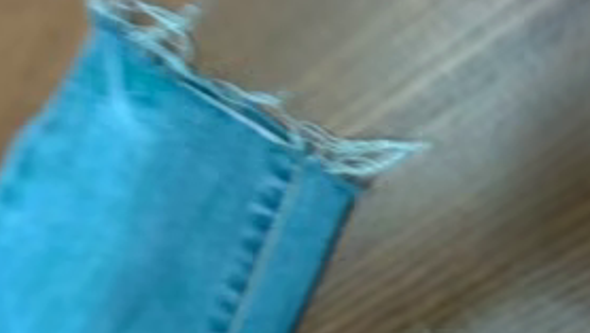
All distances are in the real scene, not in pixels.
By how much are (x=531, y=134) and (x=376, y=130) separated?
1.90 inches

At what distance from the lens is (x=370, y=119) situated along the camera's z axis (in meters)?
0.235

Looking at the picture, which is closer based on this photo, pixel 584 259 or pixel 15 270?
pixel 584 259

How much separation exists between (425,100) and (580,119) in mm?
46

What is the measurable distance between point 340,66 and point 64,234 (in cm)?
13.4

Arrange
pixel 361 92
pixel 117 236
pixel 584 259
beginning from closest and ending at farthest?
pixel 584 259 → pixel 361 92 → pixel 117 236

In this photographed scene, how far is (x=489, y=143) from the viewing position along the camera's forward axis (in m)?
0.223

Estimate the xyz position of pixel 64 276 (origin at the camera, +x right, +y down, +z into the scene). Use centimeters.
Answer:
(-9.7, 4.6, 28.2)

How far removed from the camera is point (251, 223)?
25.1cm

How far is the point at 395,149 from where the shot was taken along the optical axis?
0.764 feet

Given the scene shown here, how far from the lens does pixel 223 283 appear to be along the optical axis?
0.257 meters

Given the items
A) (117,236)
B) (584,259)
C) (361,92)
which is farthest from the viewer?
(117,236)

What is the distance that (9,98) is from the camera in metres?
0.286

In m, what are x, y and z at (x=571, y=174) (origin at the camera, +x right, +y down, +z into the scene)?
(0.084, 0.003, 0.215)

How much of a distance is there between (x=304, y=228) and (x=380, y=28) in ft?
0.236

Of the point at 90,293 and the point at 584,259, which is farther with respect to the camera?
the point at 90,293

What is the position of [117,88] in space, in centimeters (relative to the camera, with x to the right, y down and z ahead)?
(-6.9, -3.0, 26.7)

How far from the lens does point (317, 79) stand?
0.241m

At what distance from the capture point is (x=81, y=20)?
27.1 cm

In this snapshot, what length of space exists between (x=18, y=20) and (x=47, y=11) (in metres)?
0.015

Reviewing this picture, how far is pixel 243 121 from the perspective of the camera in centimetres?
25.1

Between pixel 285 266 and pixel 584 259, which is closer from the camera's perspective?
pixel 584 259
